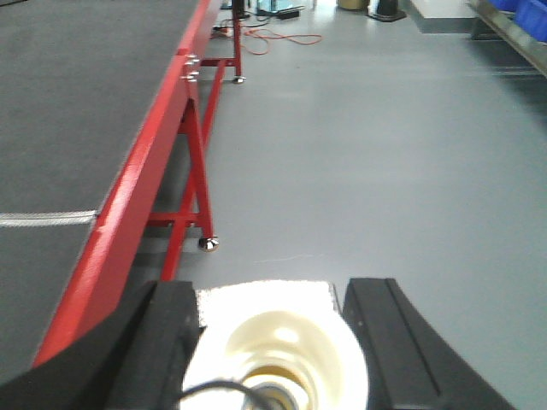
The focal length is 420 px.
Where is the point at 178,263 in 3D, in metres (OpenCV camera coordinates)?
(-0.298, 0.269, 1.459)

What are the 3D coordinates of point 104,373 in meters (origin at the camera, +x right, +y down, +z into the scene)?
(-0.031, 0.036, 0.081)

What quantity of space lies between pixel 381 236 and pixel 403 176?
40.9 cm

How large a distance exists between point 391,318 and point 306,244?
154.9cm

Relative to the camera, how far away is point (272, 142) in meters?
2.15

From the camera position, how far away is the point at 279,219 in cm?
172.8

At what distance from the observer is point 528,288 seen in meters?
1.47

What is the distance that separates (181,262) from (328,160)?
0.87 m

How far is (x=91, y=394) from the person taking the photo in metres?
0.08

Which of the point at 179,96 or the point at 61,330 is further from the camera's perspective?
the point at 179,96

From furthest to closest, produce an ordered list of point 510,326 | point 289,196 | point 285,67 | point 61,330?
1. point 285,67
2. point 289,196
3. point 510,326
4. point 61,330

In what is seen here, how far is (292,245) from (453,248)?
23.84 inches

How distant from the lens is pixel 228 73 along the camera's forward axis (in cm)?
272.7

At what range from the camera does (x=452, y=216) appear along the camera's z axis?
174.0 centimetres

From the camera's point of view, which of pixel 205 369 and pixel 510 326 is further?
pixel 510 326

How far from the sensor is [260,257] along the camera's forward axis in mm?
1581

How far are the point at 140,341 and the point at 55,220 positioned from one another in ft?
1.89

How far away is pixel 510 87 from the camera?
2.55 meters

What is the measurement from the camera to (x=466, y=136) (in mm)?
2173

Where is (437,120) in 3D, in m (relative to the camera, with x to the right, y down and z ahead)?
(0.925, -0.353, 2.288)

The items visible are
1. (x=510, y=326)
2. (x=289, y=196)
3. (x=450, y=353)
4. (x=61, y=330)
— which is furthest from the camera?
(x=289, y=196)

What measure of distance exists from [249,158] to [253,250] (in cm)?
58.3

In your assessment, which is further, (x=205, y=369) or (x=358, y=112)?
(x=358, y=112)
